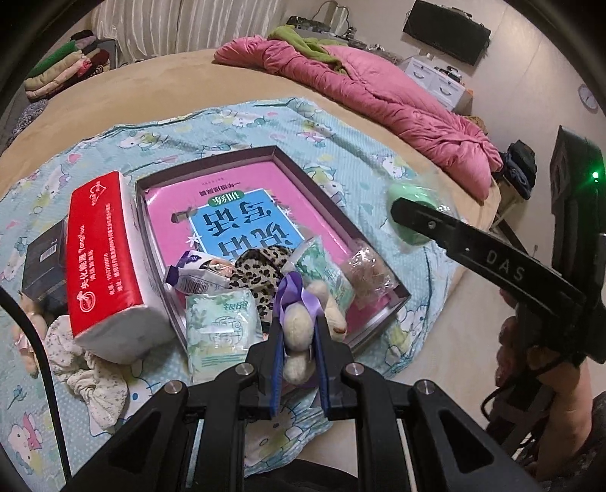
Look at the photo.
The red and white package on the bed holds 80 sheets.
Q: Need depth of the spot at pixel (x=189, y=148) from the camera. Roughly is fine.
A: Its depth is about 35 cm.
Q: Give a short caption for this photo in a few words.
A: Gripper holding a small plush toy
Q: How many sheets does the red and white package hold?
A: The red and white package holds 80 sheets.
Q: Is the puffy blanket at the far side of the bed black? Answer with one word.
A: No
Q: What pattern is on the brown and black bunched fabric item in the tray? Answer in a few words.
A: Leopard print
